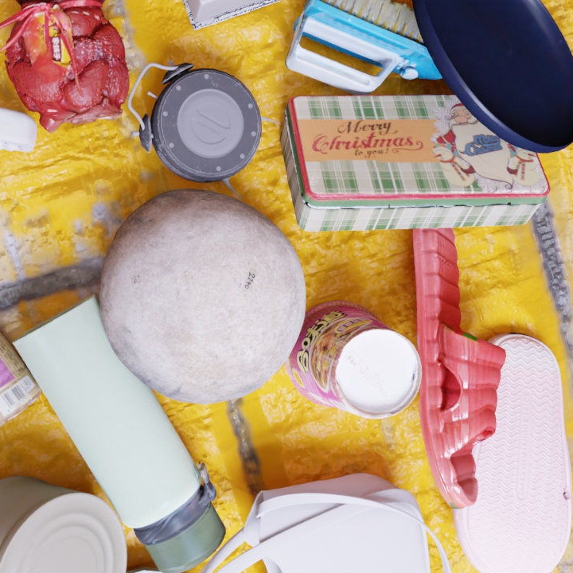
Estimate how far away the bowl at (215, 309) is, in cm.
57.3
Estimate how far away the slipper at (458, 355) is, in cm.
60.3
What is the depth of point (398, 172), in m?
0.580
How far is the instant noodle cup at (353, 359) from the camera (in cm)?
60.4
